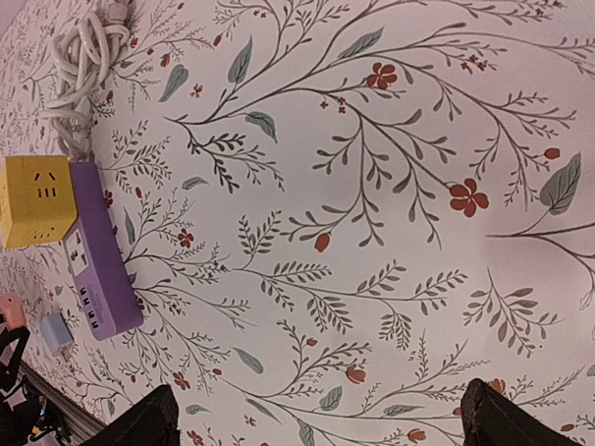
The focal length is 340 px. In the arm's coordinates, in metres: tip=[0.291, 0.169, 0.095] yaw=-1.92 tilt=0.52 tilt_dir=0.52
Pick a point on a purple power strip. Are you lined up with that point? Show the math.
Purple power strip: at (112, 311)
Spot straight below the gripper: (384, 315)
Gap right in the picture ≈ -0.203 m
Gap up in the picture ≈ -0.020 m
Picture right, in the arm's axes = (cos(yaw), sin(yaw)) = (cos(-1.92), sin(-1.92)) = (-0.342, -0.940)
Picture up, in the arm's axes = (-sin(yaw), cos(yaw)) = (0.940, -0.342)
Move = gap right × picture right + gap up × picture up = -0.203 × (-0.342, -0.940) + (-0.020) × (0.940, -0.342) = (0.051, 0.198) m
Goal = tip + move = (0.291, 0.169) + (0.051, 0.198) = (0.342, 0.367) m
Length of the move = √(0.051² + 0.198²) = 0.204 m
Lined up (within 0.02 m)? 0.204 ≥ 0.02, so no
